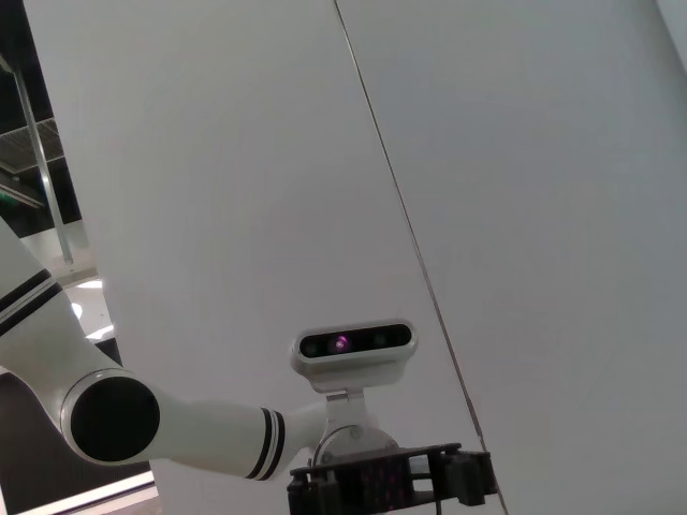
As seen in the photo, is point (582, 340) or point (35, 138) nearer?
point (582, 340)

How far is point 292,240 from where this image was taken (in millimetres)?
822

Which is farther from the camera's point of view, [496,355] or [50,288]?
[496,355]

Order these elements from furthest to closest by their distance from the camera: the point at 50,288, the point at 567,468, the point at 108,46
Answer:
the point at 108,46 → the point at 567,468 → the point at 50,288

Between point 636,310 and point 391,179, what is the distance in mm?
337

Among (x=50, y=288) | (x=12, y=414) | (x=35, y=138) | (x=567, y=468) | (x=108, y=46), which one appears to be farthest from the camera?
(x=12, y=414)

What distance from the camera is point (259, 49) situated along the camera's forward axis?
87.7 centimetres

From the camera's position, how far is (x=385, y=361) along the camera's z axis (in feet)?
1.250

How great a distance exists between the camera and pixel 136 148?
85.4 centimetres

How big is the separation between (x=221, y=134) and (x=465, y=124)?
318mm

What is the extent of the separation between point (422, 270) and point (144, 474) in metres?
3.115

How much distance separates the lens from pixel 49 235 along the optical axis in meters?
2.771

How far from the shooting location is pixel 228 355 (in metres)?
0.794

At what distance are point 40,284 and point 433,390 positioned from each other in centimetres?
47.4

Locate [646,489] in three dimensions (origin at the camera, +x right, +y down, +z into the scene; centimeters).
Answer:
(33.7, 26.2, 74.7)

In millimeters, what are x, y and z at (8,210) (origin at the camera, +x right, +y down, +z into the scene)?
(-1591, -226, 3049)

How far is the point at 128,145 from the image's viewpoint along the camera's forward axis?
0.855 m

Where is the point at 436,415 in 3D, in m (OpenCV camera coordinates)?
(0.101, 0.185, 0.772)

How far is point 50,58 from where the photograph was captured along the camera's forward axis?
88.3cm

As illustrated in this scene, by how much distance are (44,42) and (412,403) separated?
0.684 metres

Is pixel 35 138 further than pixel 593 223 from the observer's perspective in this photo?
Yes

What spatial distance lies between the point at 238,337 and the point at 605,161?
510 millimetres

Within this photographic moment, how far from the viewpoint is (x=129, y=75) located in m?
0.875
